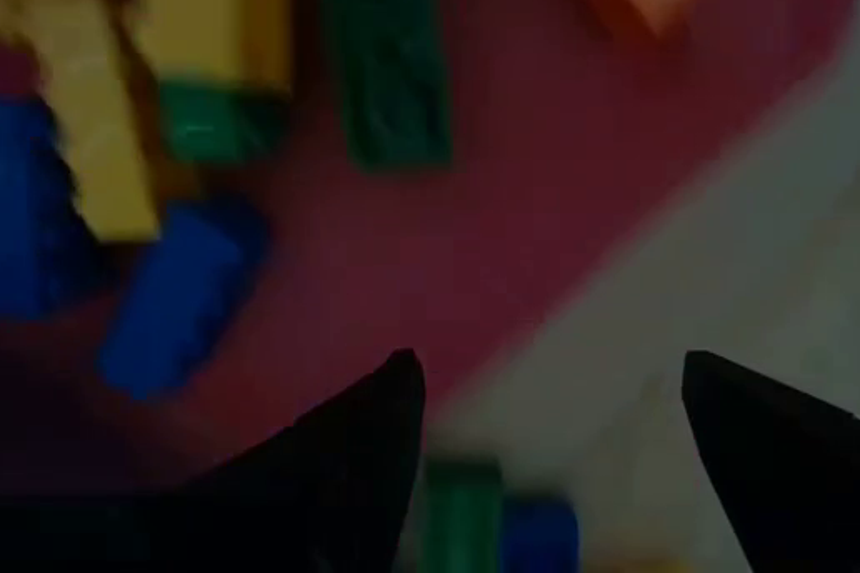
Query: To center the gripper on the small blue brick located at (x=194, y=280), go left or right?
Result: Left
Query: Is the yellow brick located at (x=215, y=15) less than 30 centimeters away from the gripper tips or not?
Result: Yes
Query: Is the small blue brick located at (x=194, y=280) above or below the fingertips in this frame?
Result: Above
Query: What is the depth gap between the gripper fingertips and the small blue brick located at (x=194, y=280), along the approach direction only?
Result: 0.057 meters
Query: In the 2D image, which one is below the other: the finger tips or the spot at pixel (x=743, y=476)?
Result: The spot at pixel (x=743, y=476)
